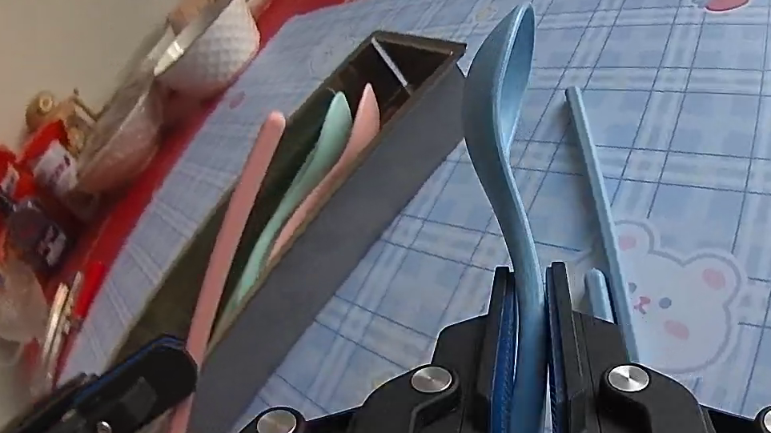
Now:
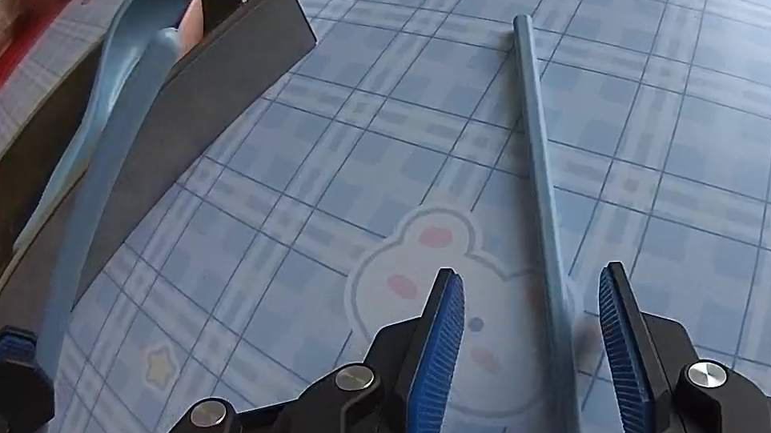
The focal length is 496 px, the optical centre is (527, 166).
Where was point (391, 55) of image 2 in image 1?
[553, 110]
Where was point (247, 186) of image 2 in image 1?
[450, 231]
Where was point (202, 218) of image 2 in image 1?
[411, 263]
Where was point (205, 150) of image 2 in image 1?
[402, 210]
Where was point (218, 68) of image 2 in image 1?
[408, 139]
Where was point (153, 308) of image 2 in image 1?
[372, 343]
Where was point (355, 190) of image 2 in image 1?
[548, 219]
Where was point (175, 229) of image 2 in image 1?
[385, 276]
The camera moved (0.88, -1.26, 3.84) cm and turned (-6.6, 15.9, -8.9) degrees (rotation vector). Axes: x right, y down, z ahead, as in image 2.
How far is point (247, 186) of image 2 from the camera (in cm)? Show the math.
Match in image 1: (450, 231)
Lens distortion: too large to triangulate
Depth ≈ 16.2 cm
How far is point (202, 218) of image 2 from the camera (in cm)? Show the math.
Match in image 1: (411, 263)
Lens distortion: too large to triangulate
Depth ≈ 15.5 cm
